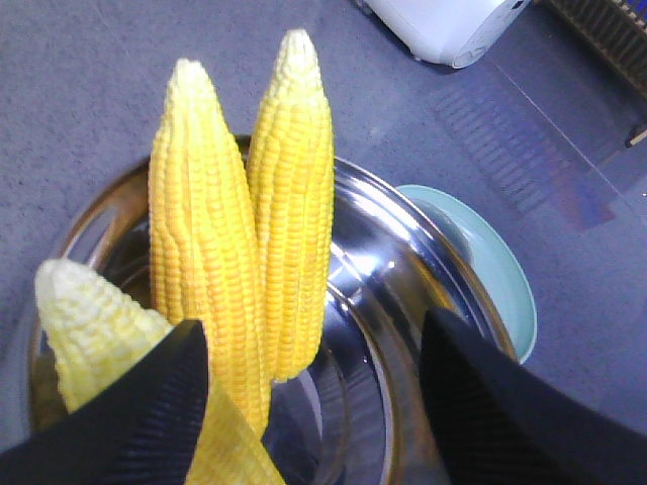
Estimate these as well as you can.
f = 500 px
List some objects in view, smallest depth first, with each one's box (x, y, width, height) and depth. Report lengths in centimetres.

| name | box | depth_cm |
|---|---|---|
| yellow corn cob | [34, 259, 138, 153] | 14.9 |
| yellow corn cob | [185, 379, 99, 106] | 18.1 |
| yellow corn cob | [149, 60, 121, 377] | 21.5 |
| yellow corn cob | [247, 29, 87, 351] | 24.6 |
| metal bowl | [0, 159, 515, 326] | 31.4 |
| light green plate | [397, 185, 140, 178] | 53.5 |

